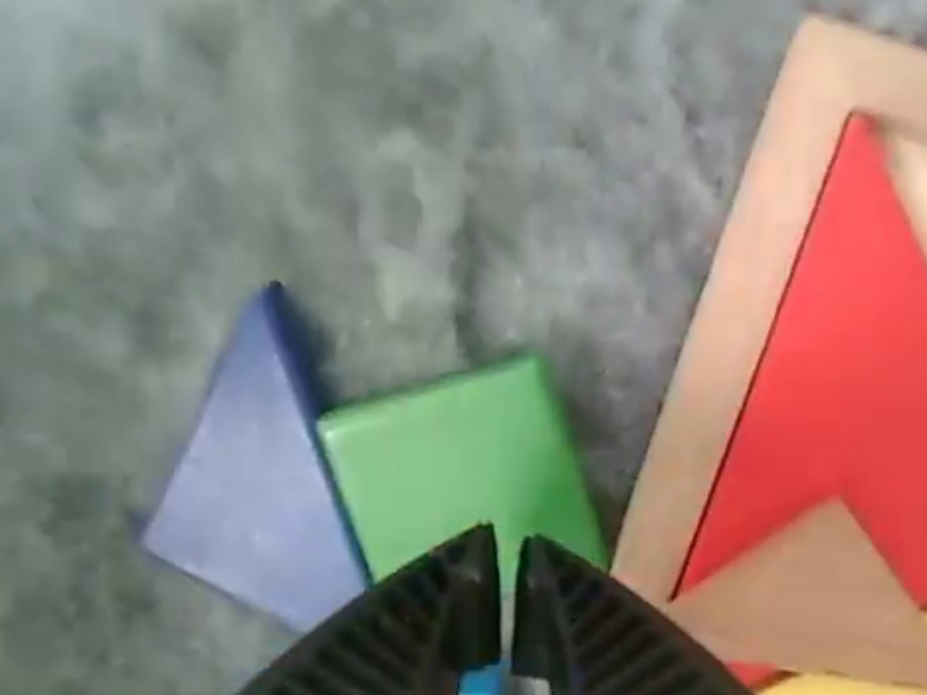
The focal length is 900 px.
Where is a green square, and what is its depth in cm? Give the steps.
Location: (446, 462)
Edges: (349, 523), (576, 455)
Span in pixels = √((576 - 349)² + (523 - 455)²) = 237 px
Physical span ≈ 3.7 cm
Distance = focal length · physical span / span in pixels = 900 · 3.7 / 237 = 14.1 cm
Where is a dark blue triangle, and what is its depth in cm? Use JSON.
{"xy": [248, 476], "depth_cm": 13.9}
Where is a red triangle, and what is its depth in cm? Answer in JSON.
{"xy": [872, 416], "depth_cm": 13.0}
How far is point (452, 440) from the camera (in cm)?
13.4
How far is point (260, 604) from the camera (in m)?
0.14
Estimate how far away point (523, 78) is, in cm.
13.3
